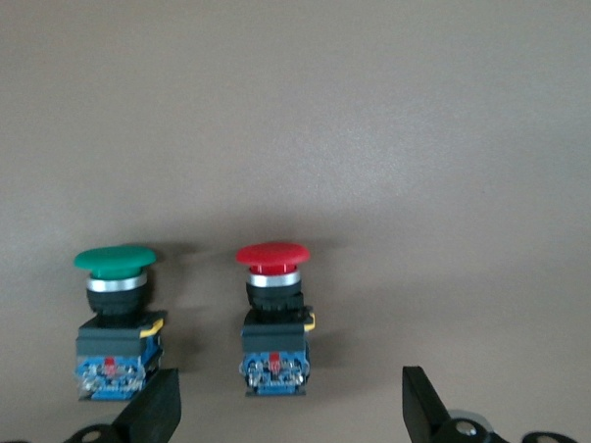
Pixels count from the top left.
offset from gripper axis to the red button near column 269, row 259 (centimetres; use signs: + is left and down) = 1.3, -4.4
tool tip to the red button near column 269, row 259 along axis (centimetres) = 3.7
